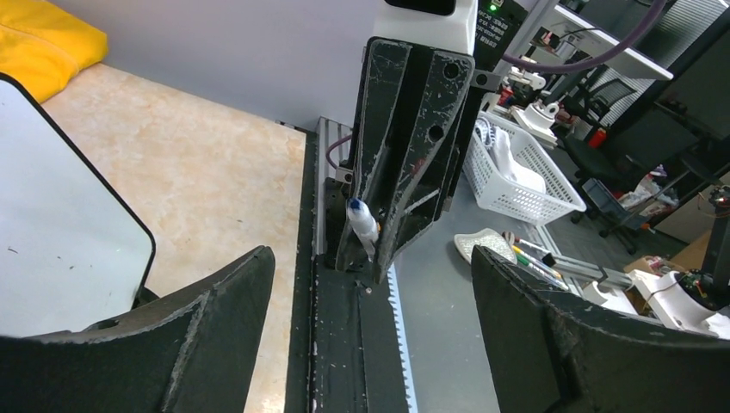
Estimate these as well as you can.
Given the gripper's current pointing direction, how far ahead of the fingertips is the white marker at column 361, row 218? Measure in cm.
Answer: 1.6 cm
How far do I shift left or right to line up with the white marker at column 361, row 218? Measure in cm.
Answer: 0.4 cm left
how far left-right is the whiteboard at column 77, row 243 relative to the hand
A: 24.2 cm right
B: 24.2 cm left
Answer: B: 24.2 cm left
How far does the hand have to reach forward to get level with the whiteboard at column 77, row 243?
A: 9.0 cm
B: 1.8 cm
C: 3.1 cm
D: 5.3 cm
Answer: A: 9.0 cm
